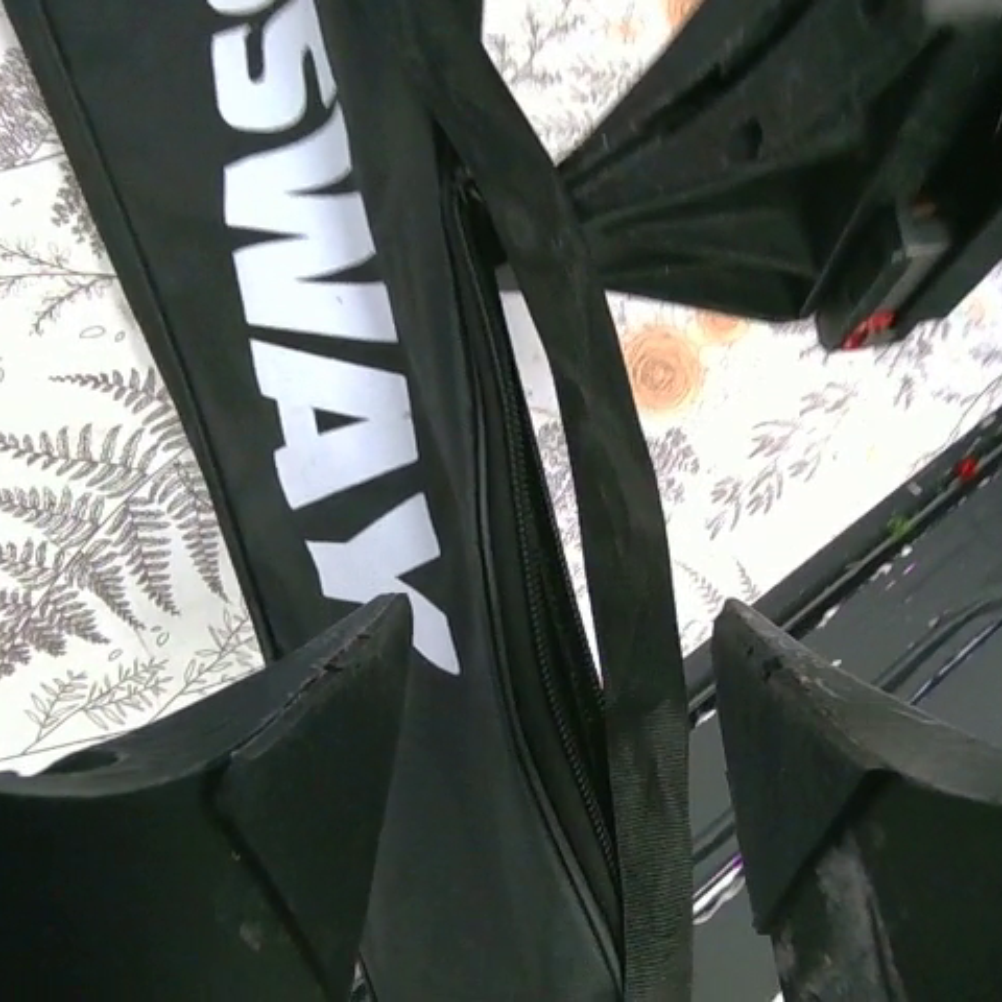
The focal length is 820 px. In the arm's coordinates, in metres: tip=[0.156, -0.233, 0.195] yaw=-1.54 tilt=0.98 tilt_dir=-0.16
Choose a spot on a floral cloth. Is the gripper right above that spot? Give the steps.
Floral cloth: at (72, 606)
Spot straight below the gripper: (440, 593)
Gap right in the picture ~ -0.132 m
Gap up in the picture ~ -0.006 m
Picture right, in the arm's axes = (cos(yaw), sin(yaw)) = (cos(-1.54), sin(-1.54)) = (0.031, -1.000)
Picture up, in the arm's axes = (-sin(yaw), cos(yaw)) = (1.000, 0.031)
Move = gap right * picture right + gap up * picture up = -0.132 * (0.031, -1.000) + (-0.006) * (1.000, 0.031) = (-0.010, 0.132) m
New position = tip + move = (0.156, -0.233) + (-0.010, 0.132) = (0.146, -0.101) m
Distance to move = sqrt((-0.010)**2 + 0.132**2) = 0.132 m
Lined up (within 0.02 m)? 0.132 >= 0.02, so no
